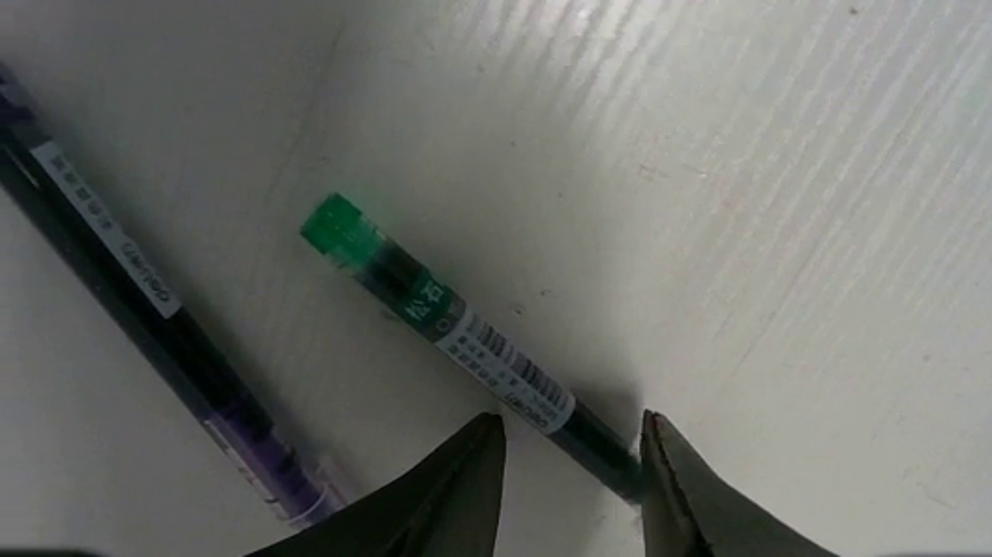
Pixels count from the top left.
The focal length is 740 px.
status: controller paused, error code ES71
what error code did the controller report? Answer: code ES71
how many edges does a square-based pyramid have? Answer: eight edges
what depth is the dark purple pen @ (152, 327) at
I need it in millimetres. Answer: 118
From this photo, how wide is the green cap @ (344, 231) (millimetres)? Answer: 12
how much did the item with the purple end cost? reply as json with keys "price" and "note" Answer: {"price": null, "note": "can't tell the price from the photo"}
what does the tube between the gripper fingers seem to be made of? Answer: probably plastic
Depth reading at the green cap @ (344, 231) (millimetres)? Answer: 121
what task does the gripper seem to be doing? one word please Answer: grasping
